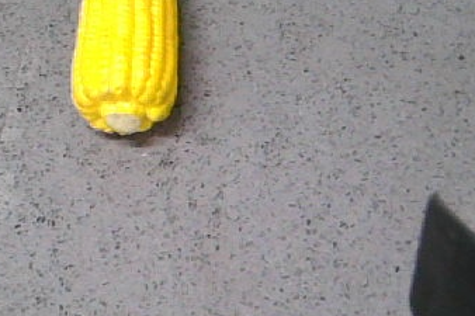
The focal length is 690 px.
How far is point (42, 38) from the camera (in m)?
0.391
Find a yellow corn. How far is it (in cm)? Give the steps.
Location: (127, 37)
Opposite edges: (81, 7), (176, 10)
Span in pixels = √((176 - 81)² + (10 - 7)²) = 95 px
Real span ≈ 4.8 cm
Distance from the camera = focal length · real span / span in pixels = 690 · 4.8 / 95 = 34.9 cm
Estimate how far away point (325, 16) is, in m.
0.397
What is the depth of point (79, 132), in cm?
34.8
